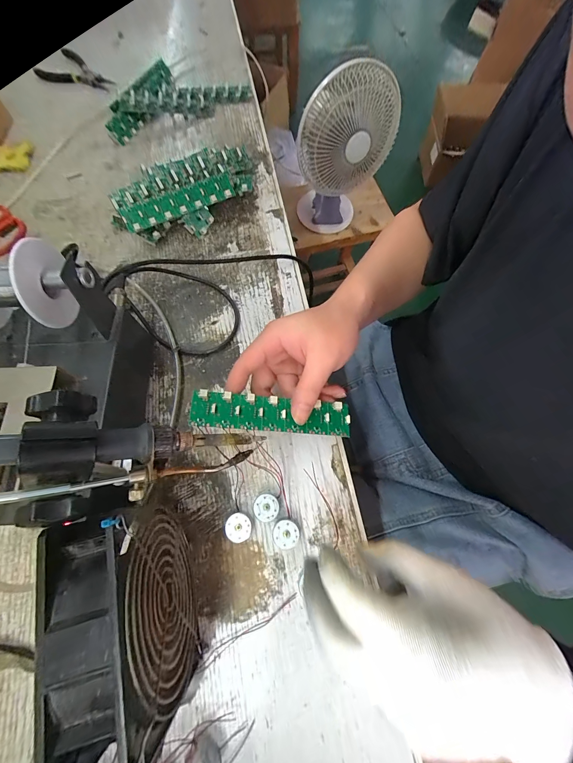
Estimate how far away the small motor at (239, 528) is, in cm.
26.6
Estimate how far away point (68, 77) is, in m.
0.505
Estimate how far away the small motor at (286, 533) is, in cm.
26.3
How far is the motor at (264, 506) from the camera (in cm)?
27.1
